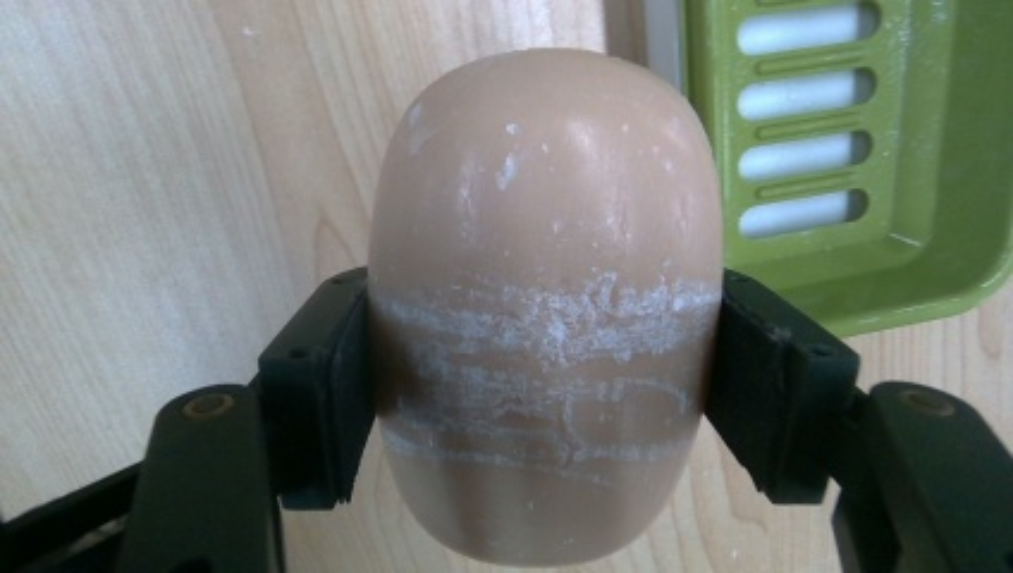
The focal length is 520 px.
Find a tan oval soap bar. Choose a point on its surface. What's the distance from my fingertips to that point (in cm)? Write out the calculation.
Where the fingertips would meet: at (546, 316), depth ≈ 11.2 cm
Tan oval soap bar: at (545, 244), depth ≈ 6.1 cm
Forward = object depth − fingertip depth = 6.1 − 11.2 = -5.1 cm
Right of the fingertips ≈ -0.4 cm
Down from the fingertips ≈ -1.1 cm
Straight-line distance = √(forward² + right² + down²) = √((-5.1)² + (-0.4)² + (-1.1)²) = 5.2 cm
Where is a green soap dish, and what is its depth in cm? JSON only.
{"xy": [849, 91], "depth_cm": 14.5}
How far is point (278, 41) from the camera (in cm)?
13.4
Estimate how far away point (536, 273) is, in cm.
6.1
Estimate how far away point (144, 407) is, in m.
0.156
